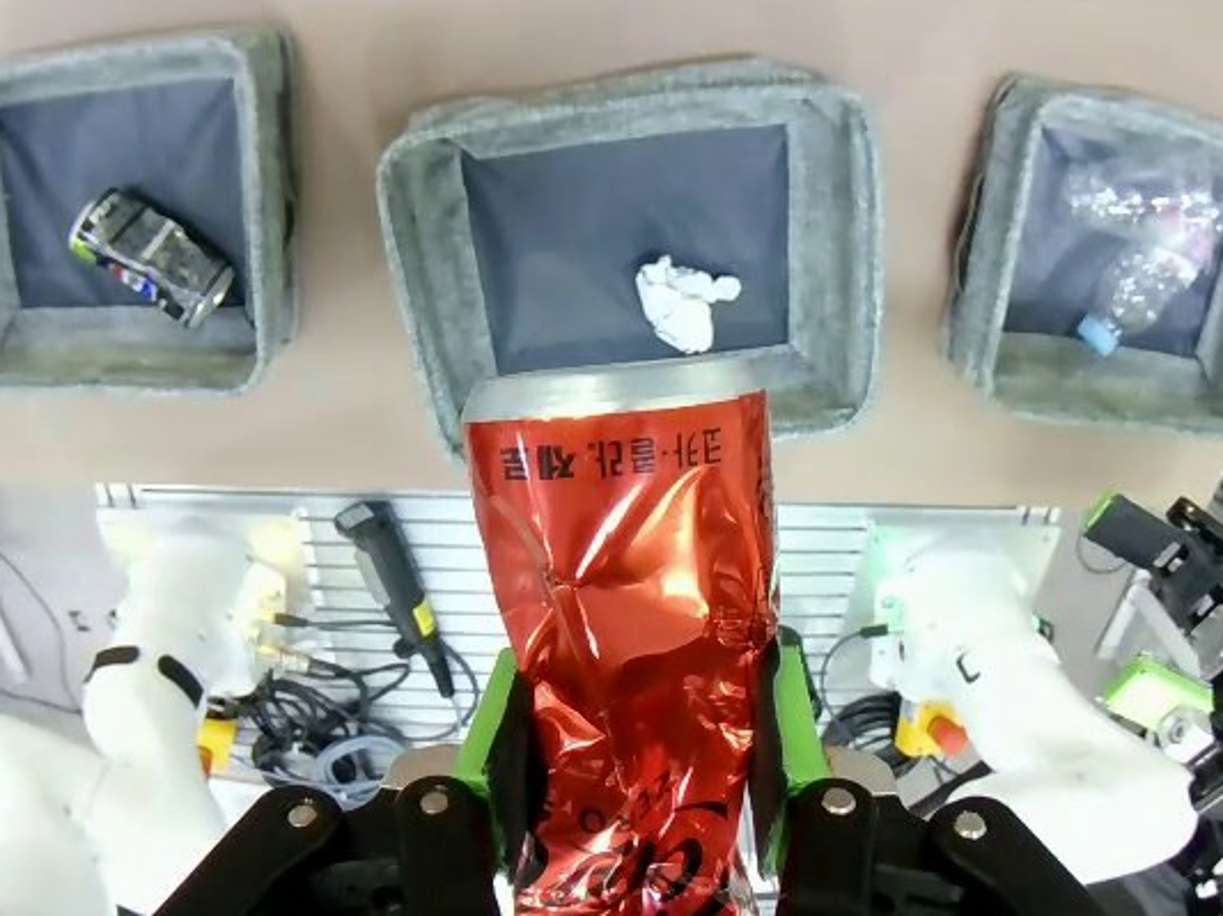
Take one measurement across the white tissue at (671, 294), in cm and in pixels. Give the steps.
True span ≈ 5.4 cm
Edge pixels: (636, 275), (709, 315)
Span in the image = √((709 - 636)² + (315 - 275)²) = 83 px
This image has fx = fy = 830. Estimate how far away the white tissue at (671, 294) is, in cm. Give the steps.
Depth = focal length · true span / span in the image = 830 · 5.4 / 83 = 54.0 cm
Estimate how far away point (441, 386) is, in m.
0.542
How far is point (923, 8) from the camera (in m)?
0.478
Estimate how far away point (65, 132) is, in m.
0.427
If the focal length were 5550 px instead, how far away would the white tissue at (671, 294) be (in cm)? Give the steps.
Depth = focal length · true span / span in the image = 5550 · 5.4 / 83 = 361.1 cm
